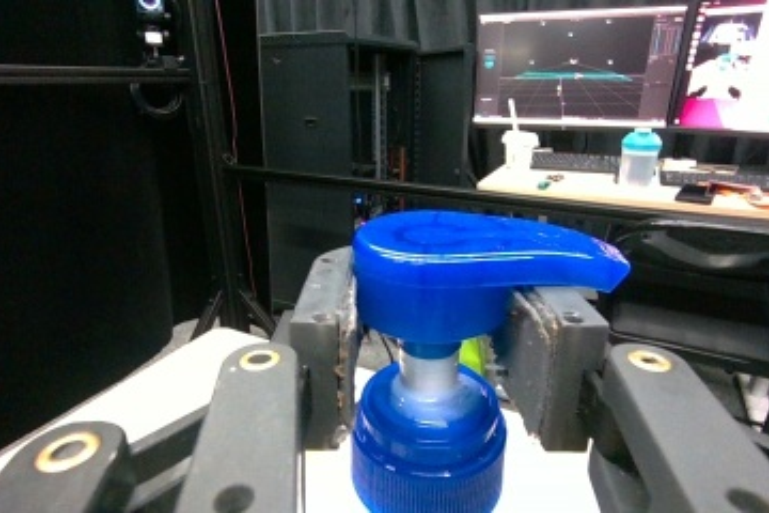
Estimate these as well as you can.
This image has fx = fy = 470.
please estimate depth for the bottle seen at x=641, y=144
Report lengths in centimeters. approx. 112.1 cm
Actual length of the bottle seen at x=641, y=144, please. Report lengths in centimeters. approx. 13.5 cm
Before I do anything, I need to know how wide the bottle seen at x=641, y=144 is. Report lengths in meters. approx. 0.079 m
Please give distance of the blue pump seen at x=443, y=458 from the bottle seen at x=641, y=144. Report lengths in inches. approx. 48.6 in
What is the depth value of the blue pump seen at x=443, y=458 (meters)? approx. 0.090 m
